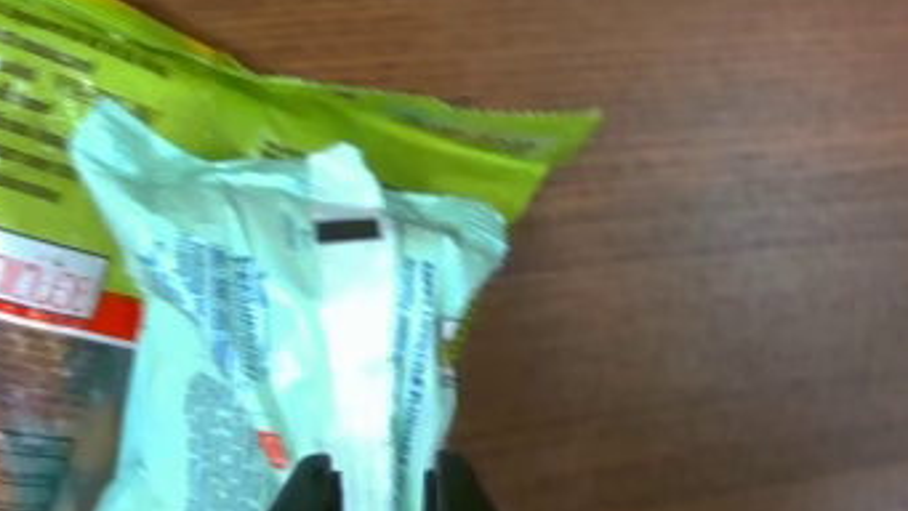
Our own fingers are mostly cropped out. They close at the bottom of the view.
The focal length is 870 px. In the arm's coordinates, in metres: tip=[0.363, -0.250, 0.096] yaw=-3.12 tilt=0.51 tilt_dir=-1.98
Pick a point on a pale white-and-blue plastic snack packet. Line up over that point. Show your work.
Pale white-and-blue plastic snack packet: at (312, 272)
Where the gripper would land: (380, 500)
Error right in the image: about -0.004 m
Error up in the image: about 0.023 m
Image right, in the arm's axes = (cos(yaw), sin(yaw)) = (cos(-3.12), sin(-3.12)) = (-1.000, -0.022)
Image up, in the arm's axes = (-sin(yaw), cos(yaw)) = (0.022, -1.000)
Move = error right * image right + error up * image up = -0.004 * (-1.000, -0.022) + 0.023 * (0.022, -1.000) = (0.005, -0.023) m
New position = tip + move = (0.363, -0.250) + (0.005, -0.023) = (0.368, -0.273) m
Length of the move = sqrt(0.005^2 + (-0.023)^2) = 0.024 m
Lined up before the move (within 0.02 m)? 0.024 >= 0.02, so no
